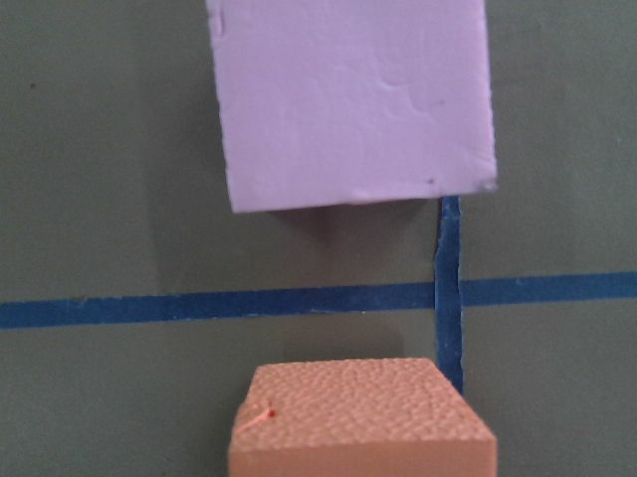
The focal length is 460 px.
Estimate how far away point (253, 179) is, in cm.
10.8
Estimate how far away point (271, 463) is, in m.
0.100
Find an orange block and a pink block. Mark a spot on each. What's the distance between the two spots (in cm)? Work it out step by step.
Orange block: pixel (360, 416), depth ≈ 11.2 cm
Pink block: pixel (353, 98), depth ≈ 10.6 cm
Offset in the image plane ≈ 7.5 cm
Depth offset = 11.2 - 10.6 = 0.6 cm
Distance = √(offset in the image plane² + depth offset²) = √(7.5² + 0.6²) = 7.5 cm
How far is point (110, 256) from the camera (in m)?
0.167
